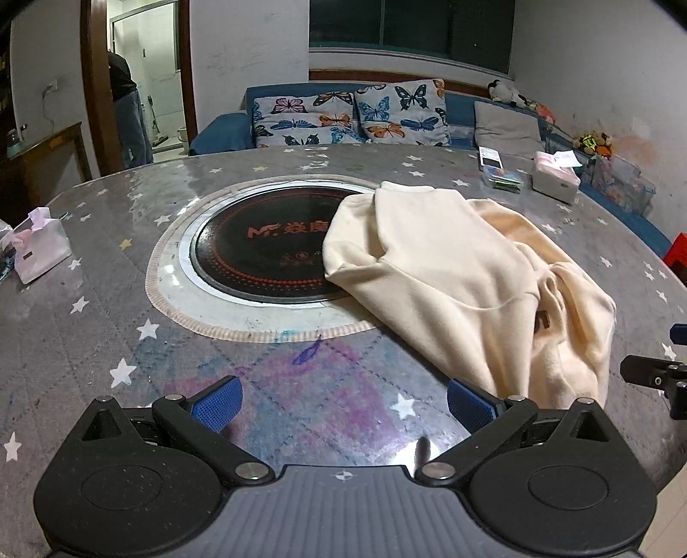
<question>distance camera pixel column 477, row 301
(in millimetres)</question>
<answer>roughly 202 mm</answer>
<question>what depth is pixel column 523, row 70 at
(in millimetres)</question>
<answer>roughly 2109 mm</answer>
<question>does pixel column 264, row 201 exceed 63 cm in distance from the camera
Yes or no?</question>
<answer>no</answer>
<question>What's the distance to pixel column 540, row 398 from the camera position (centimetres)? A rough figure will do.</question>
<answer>roughly 14 cm</answer>
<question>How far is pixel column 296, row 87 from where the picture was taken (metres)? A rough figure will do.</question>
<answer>roughly 1.63 m</answer>
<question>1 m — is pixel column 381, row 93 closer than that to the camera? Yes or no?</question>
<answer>no</answer>
